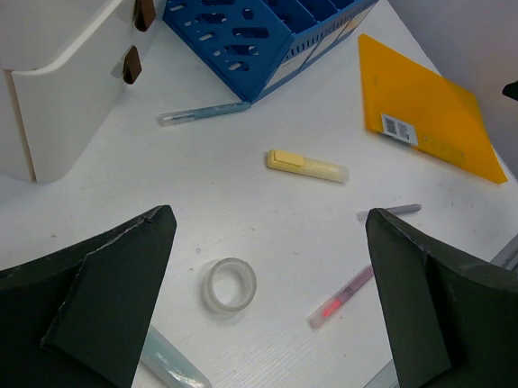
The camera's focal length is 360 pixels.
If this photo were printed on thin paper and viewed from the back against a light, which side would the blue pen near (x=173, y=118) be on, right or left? right
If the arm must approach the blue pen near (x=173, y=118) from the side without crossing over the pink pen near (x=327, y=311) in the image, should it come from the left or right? left
